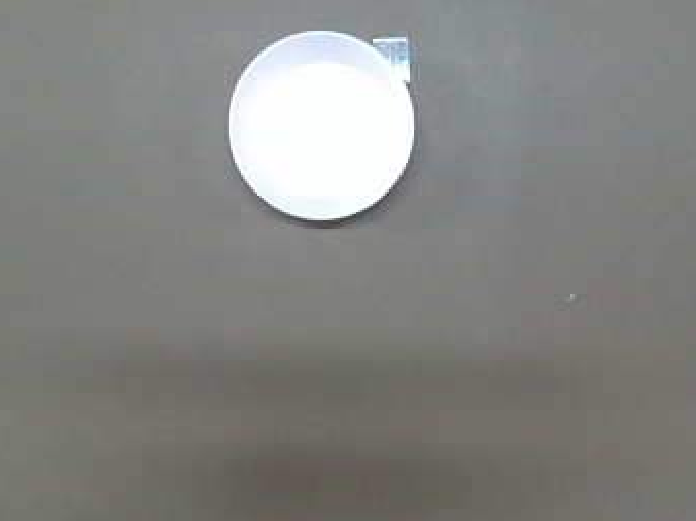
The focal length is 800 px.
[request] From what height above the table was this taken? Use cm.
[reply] 55.8
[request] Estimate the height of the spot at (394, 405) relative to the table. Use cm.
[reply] 0.0
